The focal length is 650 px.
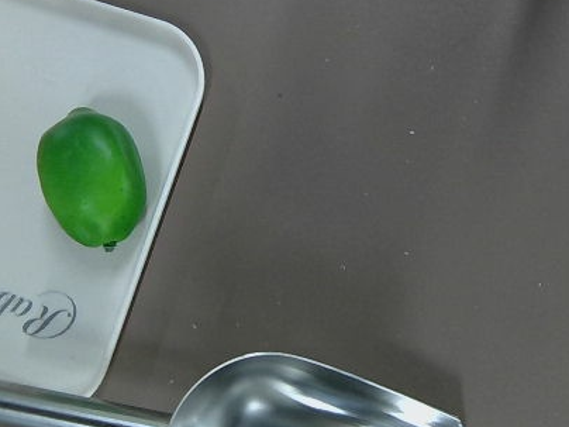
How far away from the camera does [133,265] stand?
35.9 cm

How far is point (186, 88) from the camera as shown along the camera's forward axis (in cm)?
35.8

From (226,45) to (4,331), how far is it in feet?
0.650

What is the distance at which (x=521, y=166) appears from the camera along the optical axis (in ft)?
1.095

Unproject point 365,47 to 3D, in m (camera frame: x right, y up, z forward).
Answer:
(0.044, 0.090, 0.348)

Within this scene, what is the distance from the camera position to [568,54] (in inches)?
13.09

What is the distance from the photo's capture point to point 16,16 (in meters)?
0.375

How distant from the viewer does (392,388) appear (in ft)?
1.112

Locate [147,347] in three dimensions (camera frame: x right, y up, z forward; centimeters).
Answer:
(-7.3, -7.2, 35.8)

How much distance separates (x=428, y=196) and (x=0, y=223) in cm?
23.6

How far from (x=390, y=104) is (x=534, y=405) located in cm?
17.0

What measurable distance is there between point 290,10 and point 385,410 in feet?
0.707

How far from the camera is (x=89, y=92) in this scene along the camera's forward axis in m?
0.367

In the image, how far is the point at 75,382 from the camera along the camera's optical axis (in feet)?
1.181

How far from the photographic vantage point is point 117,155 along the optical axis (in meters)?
0.323

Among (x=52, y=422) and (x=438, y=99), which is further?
(x=438, y=99)

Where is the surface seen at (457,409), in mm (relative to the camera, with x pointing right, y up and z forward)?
(88, -100, 334)

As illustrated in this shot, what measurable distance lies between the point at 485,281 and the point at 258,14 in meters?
0.189

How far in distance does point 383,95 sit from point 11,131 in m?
0.209

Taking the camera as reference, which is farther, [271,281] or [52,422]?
[271,281]

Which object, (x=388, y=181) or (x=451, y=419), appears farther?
(x=388, y=181)
